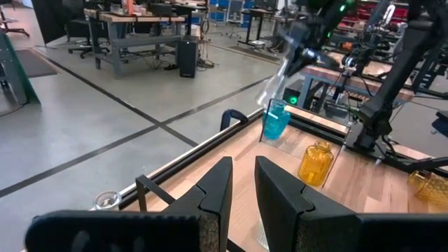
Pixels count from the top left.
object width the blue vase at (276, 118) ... 0.079 m.
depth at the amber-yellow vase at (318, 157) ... 0.504 m.
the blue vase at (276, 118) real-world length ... 0.119 m.
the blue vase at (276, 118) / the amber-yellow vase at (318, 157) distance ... 0.233 m.
